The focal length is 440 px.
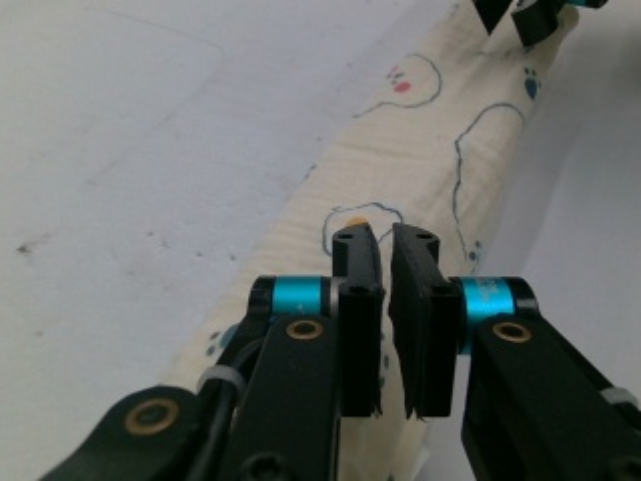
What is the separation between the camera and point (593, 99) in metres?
0.241

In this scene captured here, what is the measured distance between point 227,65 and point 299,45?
49 mm

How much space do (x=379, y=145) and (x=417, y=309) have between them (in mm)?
133

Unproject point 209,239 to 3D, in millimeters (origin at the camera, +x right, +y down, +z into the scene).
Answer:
(-48, 0, 189)

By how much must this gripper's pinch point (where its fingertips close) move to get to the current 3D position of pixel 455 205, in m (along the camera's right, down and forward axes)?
(0.039, -0.021, 0.056)

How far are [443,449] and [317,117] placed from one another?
171 millimetres

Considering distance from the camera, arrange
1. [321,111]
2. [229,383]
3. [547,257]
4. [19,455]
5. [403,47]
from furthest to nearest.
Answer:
[403,47]
[321,111]
[547,257]
[19,455]
[229,383]

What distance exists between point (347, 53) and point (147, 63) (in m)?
0.124

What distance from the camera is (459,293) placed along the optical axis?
0.258ft

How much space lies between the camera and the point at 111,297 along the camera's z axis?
0.571 ft

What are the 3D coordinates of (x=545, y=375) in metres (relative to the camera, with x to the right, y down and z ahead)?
(0.031, 0.019, 0.059)

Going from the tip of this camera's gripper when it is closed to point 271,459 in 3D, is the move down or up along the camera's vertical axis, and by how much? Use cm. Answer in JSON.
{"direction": "down", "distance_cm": 1.6}

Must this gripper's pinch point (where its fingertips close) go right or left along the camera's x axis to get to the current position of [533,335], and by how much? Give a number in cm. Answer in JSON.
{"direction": "right", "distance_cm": 2.0}

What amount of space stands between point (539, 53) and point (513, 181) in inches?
2.77

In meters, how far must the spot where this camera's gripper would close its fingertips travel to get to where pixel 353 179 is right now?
0.083

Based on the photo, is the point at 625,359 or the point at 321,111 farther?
the point at 321,111

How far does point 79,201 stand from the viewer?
0.205 m

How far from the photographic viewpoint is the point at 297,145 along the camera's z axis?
0.224m

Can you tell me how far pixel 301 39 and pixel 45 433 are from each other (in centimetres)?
25.2

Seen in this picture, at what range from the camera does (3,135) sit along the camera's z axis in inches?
9.20

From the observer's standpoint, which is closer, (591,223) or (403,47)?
(591,223)

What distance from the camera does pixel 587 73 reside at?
0.840 ft

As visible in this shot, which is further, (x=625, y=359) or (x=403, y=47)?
(x=403, y=47)

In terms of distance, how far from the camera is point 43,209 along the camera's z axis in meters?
0.202

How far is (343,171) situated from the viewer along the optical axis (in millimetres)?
195

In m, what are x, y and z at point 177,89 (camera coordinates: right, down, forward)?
(-0.083, -0.087, 0.254)

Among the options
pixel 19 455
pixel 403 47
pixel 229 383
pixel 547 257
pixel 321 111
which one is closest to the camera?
pixel 229 383
